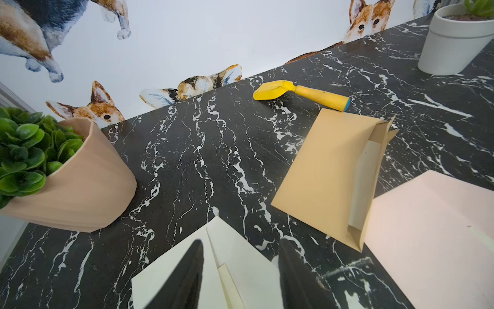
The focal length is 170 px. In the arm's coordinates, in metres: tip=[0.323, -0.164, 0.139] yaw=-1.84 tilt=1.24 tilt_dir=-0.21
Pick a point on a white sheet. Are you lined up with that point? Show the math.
White sheet: pixel (364, 174)
Going straight down, the gripper lands at: (262, 287)
Gap right in the picture ~ 0.152 m
Gap up in the picture ~ 0.112 m
Picture right, in the arm's axes = (cos(yaw), sin(yaw)) = (cos(-1.84), sin(-1.84)) = (-0.266, -0.964)
Picture up, in the arm's axes = (-sin(yaw), cos(yaw)) = (0.964, -0.266)
Move = gap right * picture right + gap up * picture up = 0.152 * (-0.266, -0.964) + 0.112 * (0.964, -0.266) = (0.068, -0.176) m
Goal = tip + move = (0.323, -0.164) + (0.068, -0.176) = (0.391, -0.340) m
Distance to move = sqrt(0.068**2 + (-0.176)**2) = 0.189 m
Lined up (within 0.02 m)? 0.189 >= 0.02, so no
